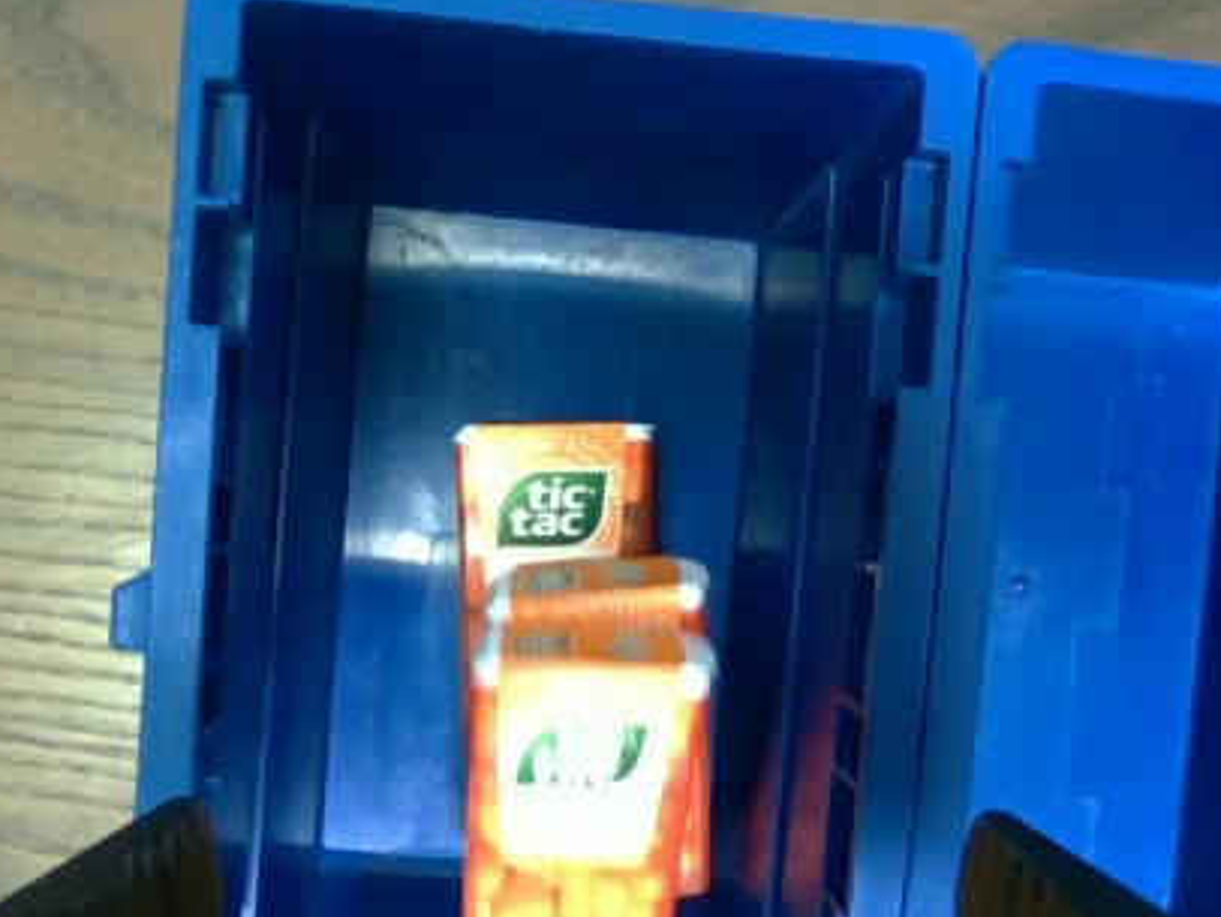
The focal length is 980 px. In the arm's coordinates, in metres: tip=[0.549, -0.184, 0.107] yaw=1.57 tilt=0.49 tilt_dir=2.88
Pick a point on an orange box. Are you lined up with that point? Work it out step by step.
Orange box: pixel (593, 696)
Spot straight below the gripper: (545, 740)
Error right in the image ≈ 0.008 m
Error up in the image ≈ 0.007 m
Image right, in the arm's axes = (cos(yaw), sin(yaw)) = (cos(1.57), sin(1.57)) = (0.001, 1.000)
Image up, in the arm's axes = (-sin(yaw), cos(yaw)) = (-1.000, 0.001)
Move = error right · image right + error up · image up = 0.008 · (0.001, 1.000) + 0.007 · (-1.000, 0.001) = (-0.007, 0.008) m
New position = tip + move = (0.549, -0.184) + (-0.007, 0.008) = (0.542, -0.176) m
Length of the move = √((-0.007)² + 0.008²) = 0.011 m
Lined up (within 0.02 m)? 0.011 < 0.02, so yes
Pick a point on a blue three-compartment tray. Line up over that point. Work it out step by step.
Blue three-compartment tray: pixel (1066, 329)
Spot straight below the gripper: (545, 740)
Error right in the image ≈ 0.109 m
Error up in the image ≈ 0.075 m
Image right, in the arm's axes = (cos(yaw), sin(yaw)) = (cos(1.57), sin(1.57)) = (0.001, 1.000)
Image up, in the arm's axes = (-sin(yaw), cos(yaw)) = (-1.000, 0.001)
Move = error right · image right + error up · image up = 0.109 · (0.001, 1.000) + 0.075 · (-1.000, 0.001) = (-0.075, 0.109) m
New position = tip + move = (0.549, -0.184) + (-0.075, 0.109) = (0.474, -0.075) m
Length of the move = √((-0.075)² + 0.109²) = 0.132 m
Lined up to begin with (within 0.02 m)? 0.132 ≥ 0.02, so no
